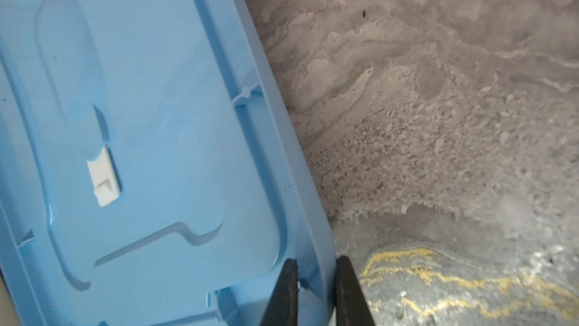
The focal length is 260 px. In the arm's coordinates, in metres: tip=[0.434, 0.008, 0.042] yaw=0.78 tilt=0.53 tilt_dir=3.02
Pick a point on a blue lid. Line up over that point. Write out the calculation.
Blue lid: pixel (147, 198)
Spot straight below the gripper: (332, 236)
Gap right in the image ≈ -0.089 m
Gap up in the image ≈ 0.014 m
Image right, in the arm's axes = (cos(yaw), sin(yaw)) = (cos(0.78), sin(0.78)) = (0.711, 0.703)
Image up, in the arm's axes = (-sin(yaw), cos(yaw)) = (-0.703, 0.711)
Move = gap right * image right + gap up * image up = -0.089 * (0.711, 0.703) + 0.014 * (-0.703, 0.711) = (-0.073, -0.053) m
Target = tip + move = (0.434, 0.008) + (-0.073, -0.053) = (0.361, -0.045) m
Distance to move = sqrt((-0.073)^2 + (-0.053)^2) = 0.090 m
Lined up to begin with (within 0.02 m)? 0.090 >= 0.02, so no
